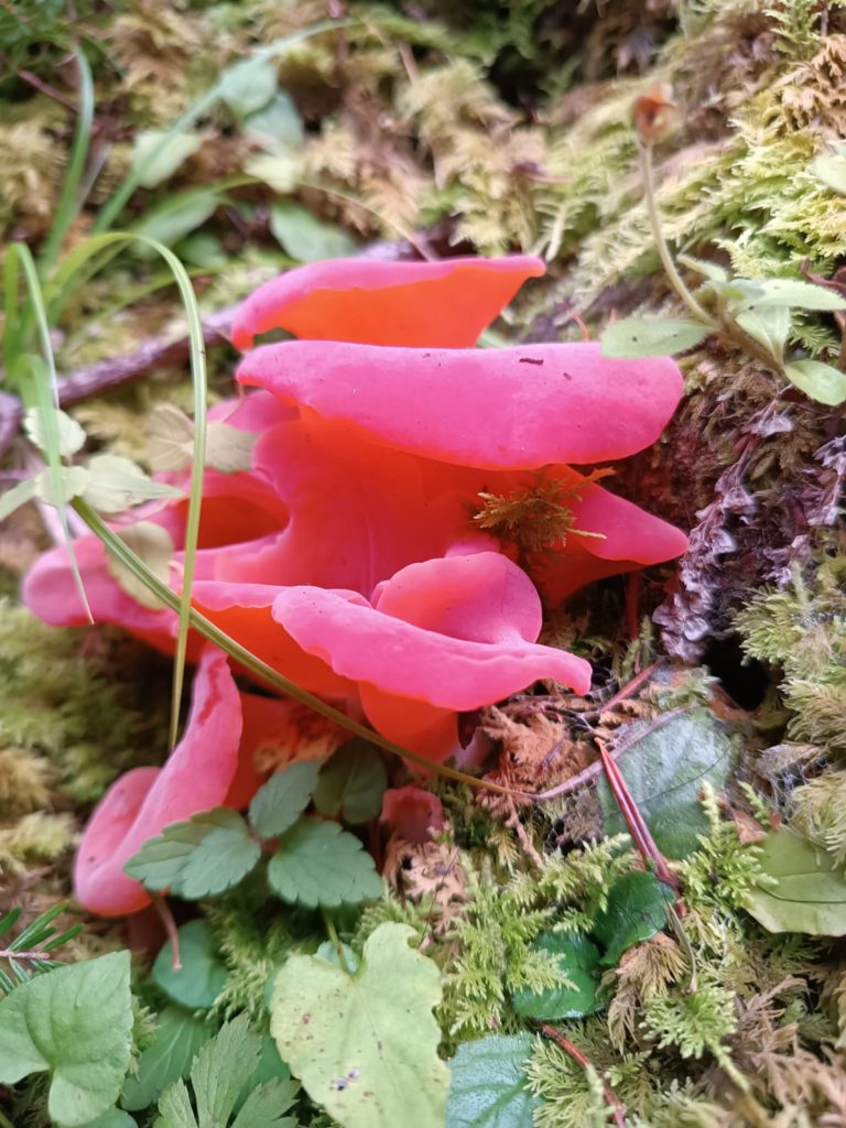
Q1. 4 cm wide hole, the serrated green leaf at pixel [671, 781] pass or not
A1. Yes

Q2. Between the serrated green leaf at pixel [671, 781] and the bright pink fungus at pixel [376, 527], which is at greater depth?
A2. The bright pink fungus

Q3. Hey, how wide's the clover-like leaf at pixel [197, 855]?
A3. ~1.1 cm

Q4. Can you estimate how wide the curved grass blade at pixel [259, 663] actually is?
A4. ~0.2 cm

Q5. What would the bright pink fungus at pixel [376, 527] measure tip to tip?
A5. ~10.8 cm

